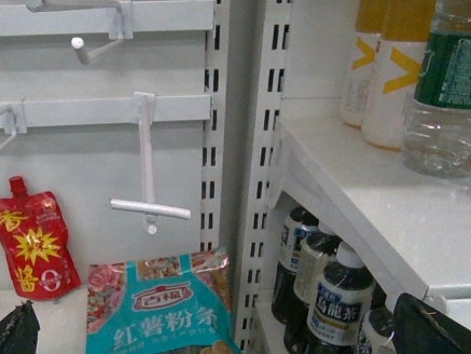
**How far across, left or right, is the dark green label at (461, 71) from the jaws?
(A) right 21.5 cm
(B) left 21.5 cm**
A

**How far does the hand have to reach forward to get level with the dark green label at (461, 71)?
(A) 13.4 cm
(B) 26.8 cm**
B

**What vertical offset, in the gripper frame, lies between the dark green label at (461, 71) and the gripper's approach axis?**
Up 0.4 cm.

